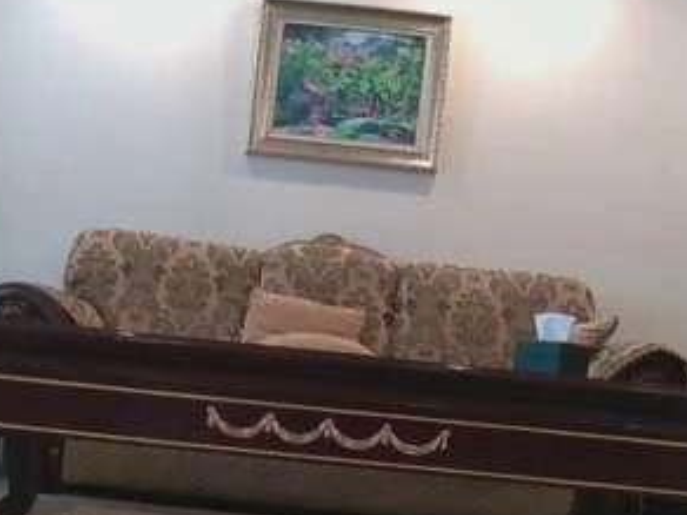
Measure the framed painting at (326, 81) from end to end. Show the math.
Real size ~ 77.4 cm
Edges: (258, 75), (443, 93)
Size in the image = sqrt((443 - 258)**2 + (93 - 75)**2) = 186 px
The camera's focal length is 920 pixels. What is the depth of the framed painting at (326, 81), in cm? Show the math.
Depth = focal length * real size / size in the image = 920 * 77.4 / 186 = 382.8 cm
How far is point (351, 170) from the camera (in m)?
3.846
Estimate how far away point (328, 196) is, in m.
3.850
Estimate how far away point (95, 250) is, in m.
3.579
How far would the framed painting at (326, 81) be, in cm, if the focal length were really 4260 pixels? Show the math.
Depth = focal length * real size / size in the image = 4260 * 77.4 / 186 = 1772.7 cm
